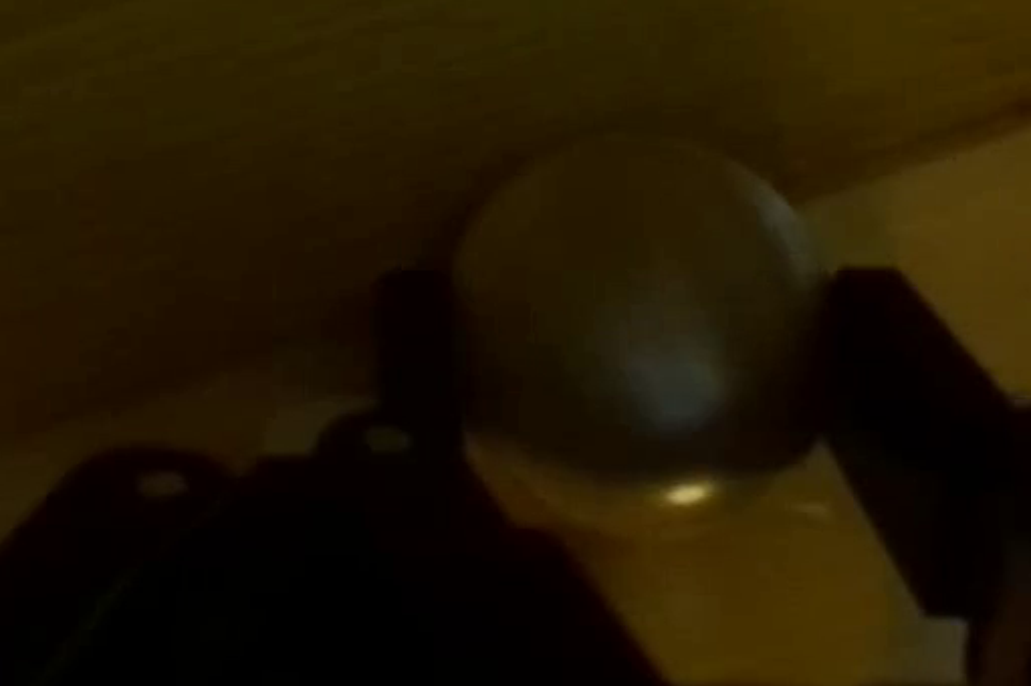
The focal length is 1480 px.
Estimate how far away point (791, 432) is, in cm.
16.1
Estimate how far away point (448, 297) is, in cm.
15.8
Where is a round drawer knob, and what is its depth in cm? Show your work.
Location: (640, 295)
Edge pixels: (624, 483), (651, 133)
Apparent span = sqrt((651 - 624)**2 + (483 - 133)**2) = 351 px
True span ~ 4.2 cm
Distance = focal length * true span / apparent span = 1480 * 4.2 / 351 = 17.7 cm
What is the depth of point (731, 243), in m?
0.168
